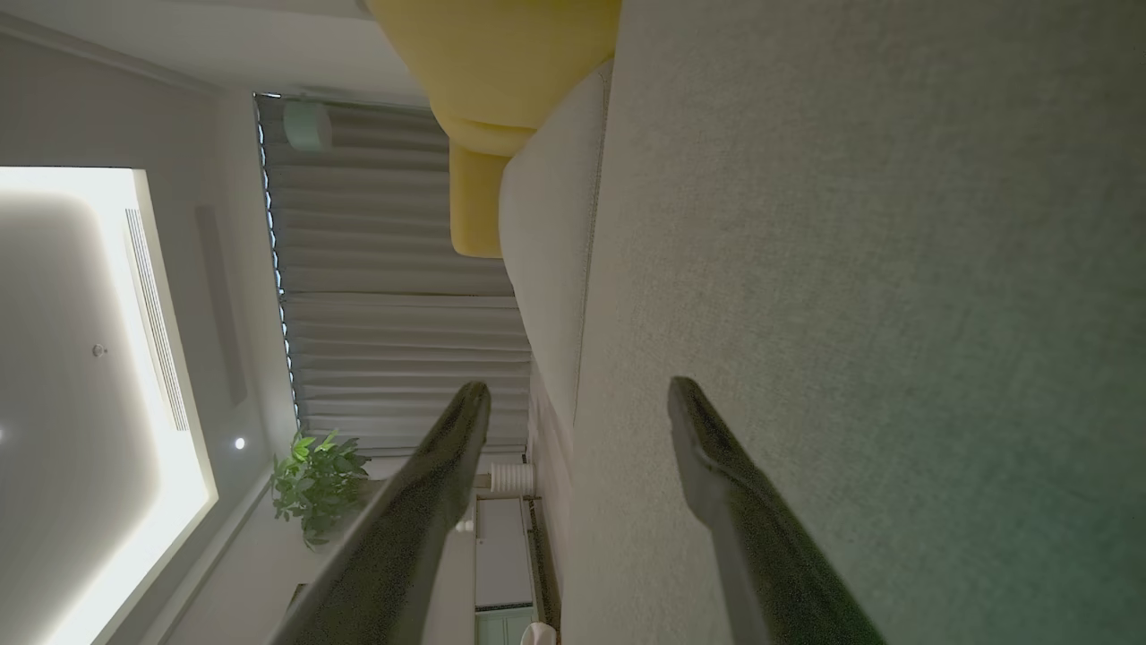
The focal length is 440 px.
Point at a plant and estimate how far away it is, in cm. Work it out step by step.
Position in the image: (320, 476)
Opposite edges: (283, 517), (356, 440)
Size in the image = sqrt((356 - 283)^2 + (517 - 440)^2) = 106 px
Actual size ≈ 74.1 cm
Distance = focal length * actual size / size in the image = 440 * 74.1 / 106 = 307.6 cm
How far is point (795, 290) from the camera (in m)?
0.14
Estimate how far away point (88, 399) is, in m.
2.23
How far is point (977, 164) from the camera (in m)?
0.09
